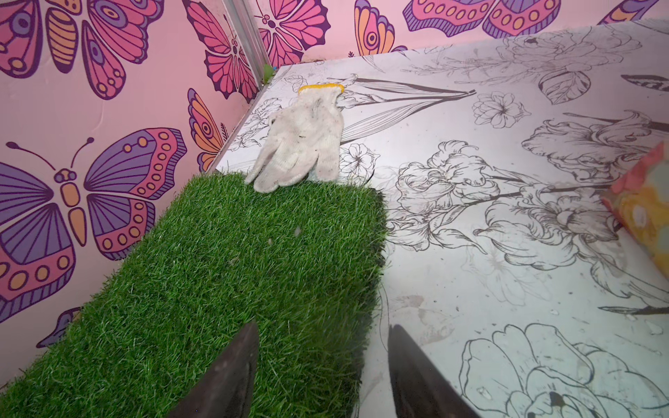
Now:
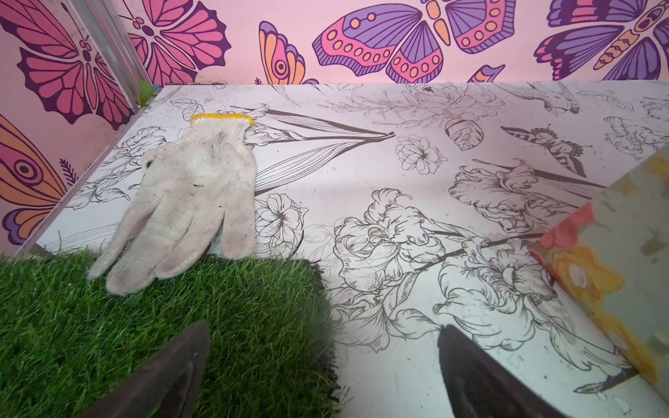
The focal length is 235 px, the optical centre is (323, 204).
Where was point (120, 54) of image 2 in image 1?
[253, 46]
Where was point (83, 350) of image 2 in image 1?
[243, 219]
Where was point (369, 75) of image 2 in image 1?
[462, 34]
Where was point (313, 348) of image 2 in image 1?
[370, 237]
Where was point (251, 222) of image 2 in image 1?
[336, 161]
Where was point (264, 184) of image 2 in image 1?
[348, 137]
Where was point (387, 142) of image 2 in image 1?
[466, 100]
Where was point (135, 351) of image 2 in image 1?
[267, 223]
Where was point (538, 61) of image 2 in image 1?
out of view
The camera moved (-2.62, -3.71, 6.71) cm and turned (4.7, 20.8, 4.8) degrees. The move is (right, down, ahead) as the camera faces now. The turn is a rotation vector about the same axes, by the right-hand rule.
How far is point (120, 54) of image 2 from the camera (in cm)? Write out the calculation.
Same point in image 1: (253, 46)
Lens distortion: small, but non-square pixels can throw off triangulation
Depth by eye ≈ 33.8 cm
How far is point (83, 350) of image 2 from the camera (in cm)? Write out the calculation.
Same point in image 1: (243, 219)
Lens distortion: small, but non-square pixels can throw off triangulation
Depth by eye ≈ 14.3 cm
